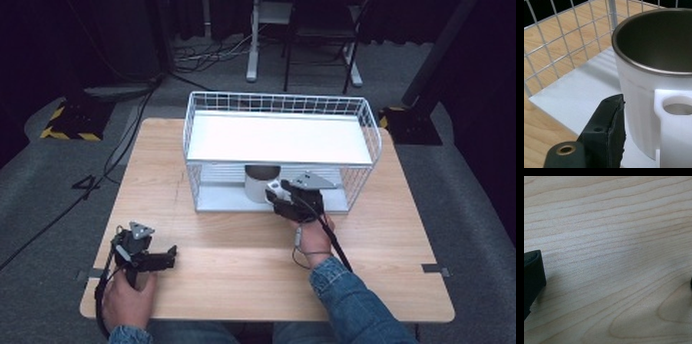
### Please report the distance between the lens and point (673, 76). Report lengths in cm.
10.9

### Kindly provide the distance between point (630, 23) and point (673, 76). Report lengths in cm.
7.0

### I want the one farther from the camera, point (545, 81) or point (646, 22).
point (545, 81)

### point (556, 133) or point (597, 32) nearer to camera
point (556, 133)

### Now find how far point (679, 76) is from point (597, 32). Report lengths in cm.
30.5

### Camera distance of point (679, 76)? Report lengths in cm.
10.8

### Tell me the distance between the camera and point (630, 23). Report lengths in cm.
16.3

